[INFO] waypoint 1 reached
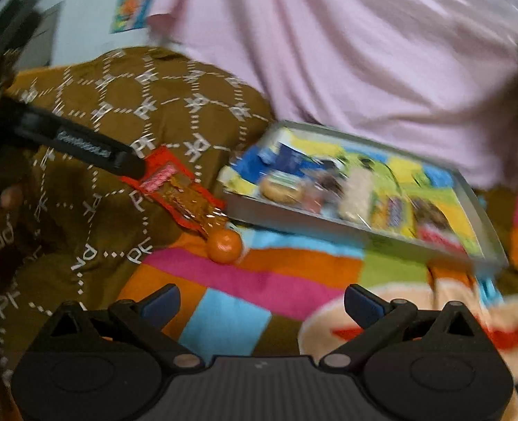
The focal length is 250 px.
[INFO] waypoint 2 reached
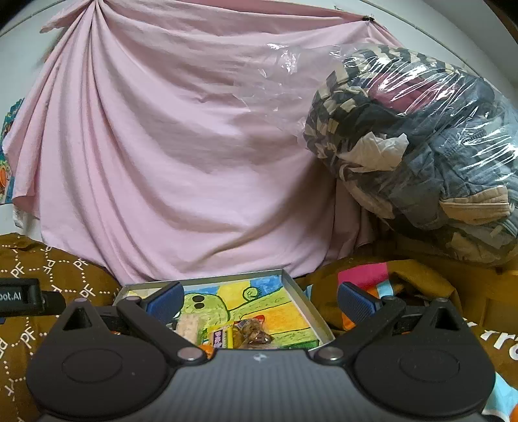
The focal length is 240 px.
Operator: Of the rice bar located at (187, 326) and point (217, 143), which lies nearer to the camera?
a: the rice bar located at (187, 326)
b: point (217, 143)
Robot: a
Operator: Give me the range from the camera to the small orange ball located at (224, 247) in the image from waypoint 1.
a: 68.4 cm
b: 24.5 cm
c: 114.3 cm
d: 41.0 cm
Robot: b
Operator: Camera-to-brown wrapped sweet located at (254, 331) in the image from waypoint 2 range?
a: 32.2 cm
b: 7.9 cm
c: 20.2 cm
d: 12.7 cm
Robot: a
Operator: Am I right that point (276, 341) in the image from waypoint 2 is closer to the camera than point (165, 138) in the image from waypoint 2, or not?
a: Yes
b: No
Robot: a
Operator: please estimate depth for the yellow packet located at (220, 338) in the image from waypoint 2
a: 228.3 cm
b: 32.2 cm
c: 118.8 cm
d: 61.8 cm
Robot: b
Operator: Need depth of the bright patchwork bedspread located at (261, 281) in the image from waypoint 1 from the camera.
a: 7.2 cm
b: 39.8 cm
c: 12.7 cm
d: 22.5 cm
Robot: d
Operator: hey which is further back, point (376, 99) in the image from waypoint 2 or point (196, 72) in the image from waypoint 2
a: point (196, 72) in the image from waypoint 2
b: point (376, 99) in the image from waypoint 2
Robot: a
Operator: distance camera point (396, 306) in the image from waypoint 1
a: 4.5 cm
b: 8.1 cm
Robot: b
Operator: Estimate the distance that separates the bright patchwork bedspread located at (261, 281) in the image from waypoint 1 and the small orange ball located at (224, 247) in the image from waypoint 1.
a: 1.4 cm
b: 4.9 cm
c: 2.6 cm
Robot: b
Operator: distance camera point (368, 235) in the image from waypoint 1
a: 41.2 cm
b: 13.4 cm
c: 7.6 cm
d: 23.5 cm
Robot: d
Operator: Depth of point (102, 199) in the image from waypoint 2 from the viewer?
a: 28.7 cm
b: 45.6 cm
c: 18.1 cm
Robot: b
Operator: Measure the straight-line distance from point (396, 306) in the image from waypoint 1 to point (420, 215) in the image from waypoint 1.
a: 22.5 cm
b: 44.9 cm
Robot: a
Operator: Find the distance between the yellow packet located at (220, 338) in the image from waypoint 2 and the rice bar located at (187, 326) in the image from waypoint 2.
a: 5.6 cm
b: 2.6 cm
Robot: a
